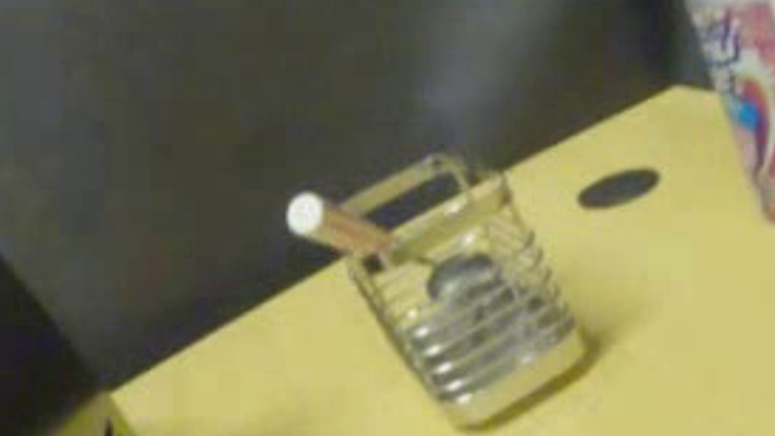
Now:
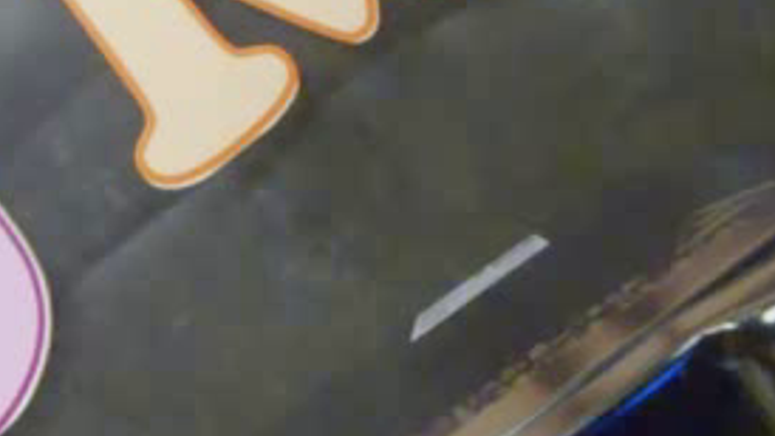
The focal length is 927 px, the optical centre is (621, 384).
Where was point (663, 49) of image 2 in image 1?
[174, 20]
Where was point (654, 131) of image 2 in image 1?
[147, 97]
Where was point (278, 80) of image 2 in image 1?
out of view
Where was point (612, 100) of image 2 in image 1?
[115, 65]
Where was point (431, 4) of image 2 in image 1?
out of view
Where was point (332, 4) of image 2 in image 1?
out of view
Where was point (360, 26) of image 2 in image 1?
out of view
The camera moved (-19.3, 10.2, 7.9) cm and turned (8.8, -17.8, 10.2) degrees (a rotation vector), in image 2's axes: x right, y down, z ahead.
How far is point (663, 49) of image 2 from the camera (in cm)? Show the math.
Same point in image 1: (174, 20)
Lens distortion: too large to triangulate
Depth by eye ≈ 58.7 cm
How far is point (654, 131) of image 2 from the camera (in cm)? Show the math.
Same point in image 1: (147, 97)
Lens distortion: too large to triangulate
Depth by eye ≈ 59.9 cm
